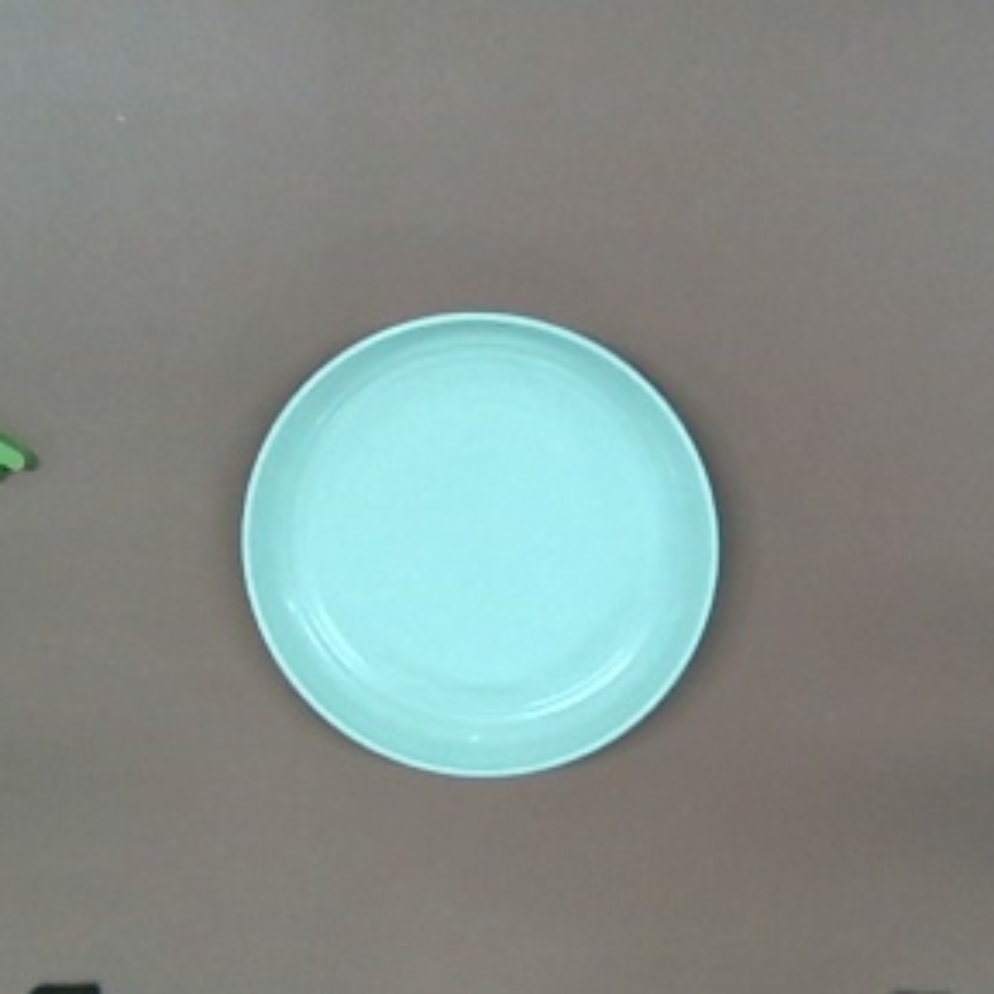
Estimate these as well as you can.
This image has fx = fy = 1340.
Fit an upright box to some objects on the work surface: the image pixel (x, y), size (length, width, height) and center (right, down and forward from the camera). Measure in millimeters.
1. turquoise plate: [476, 545], [194, 193, 17], [-6, 22, 572] mm

